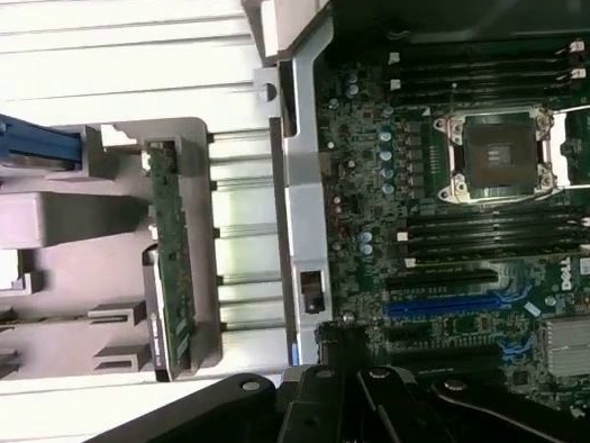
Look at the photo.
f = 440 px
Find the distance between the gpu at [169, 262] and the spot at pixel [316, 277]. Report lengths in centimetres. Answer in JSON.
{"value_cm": 13.9}
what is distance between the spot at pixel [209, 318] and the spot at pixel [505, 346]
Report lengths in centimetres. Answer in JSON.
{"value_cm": 24.1}
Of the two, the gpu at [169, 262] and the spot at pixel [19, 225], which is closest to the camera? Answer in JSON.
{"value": "spot at pixel [19, 225]"}
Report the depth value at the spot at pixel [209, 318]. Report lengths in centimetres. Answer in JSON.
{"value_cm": 36.9}
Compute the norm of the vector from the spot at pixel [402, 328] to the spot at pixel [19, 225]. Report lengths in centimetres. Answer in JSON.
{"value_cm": 26.9}
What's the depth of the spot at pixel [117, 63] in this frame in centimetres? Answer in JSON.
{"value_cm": 36.9}
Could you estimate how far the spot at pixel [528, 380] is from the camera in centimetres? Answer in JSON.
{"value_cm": 35.0}
